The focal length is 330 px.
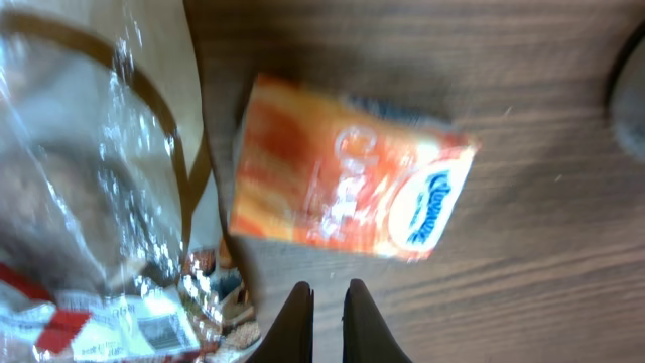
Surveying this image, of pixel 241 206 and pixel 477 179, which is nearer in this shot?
pixel 241 206

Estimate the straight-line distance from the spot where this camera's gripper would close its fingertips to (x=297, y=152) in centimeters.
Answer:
4.3

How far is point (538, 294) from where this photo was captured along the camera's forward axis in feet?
0.61

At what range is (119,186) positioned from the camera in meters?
0.11

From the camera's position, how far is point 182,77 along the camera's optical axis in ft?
0.32

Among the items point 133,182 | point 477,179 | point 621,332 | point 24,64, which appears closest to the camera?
point 24,64

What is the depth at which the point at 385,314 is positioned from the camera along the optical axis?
0.18 meters

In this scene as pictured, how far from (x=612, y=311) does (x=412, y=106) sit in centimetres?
19.7

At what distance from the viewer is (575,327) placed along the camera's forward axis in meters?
0.21

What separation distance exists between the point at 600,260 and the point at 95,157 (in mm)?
236

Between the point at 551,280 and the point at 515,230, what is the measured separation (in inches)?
2.02

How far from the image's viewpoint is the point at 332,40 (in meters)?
0.11

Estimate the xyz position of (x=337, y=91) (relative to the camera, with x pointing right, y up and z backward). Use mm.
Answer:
(5, 32, -115)

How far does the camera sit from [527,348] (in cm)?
21.4

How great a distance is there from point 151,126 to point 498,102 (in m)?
0.12

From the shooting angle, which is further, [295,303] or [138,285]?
[138,285]

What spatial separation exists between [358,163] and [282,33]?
48mm

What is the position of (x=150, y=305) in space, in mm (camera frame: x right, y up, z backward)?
(-68, -48, -129)

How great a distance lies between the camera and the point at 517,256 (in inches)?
6.56

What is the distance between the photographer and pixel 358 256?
159mm

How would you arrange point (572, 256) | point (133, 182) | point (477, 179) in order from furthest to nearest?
point (572, 256) > point (477, 179) > point (133, 182)

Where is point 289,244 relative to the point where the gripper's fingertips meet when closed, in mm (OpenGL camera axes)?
(-15, 5, -56)

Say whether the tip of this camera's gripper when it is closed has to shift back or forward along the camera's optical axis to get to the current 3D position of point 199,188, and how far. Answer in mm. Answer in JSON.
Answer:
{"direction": "forward", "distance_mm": 25}

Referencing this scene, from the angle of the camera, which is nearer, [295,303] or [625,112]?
[295,303]

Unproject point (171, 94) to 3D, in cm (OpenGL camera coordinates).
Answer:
(-4.6, 2.7, -9.9)

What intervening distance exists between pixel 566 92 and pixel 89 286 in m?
0.19

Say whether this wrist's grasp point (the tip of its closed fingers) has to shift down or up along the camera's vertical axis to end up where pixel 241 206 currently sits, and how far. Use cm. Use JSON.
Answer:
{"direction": "up", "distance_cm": 2.6}
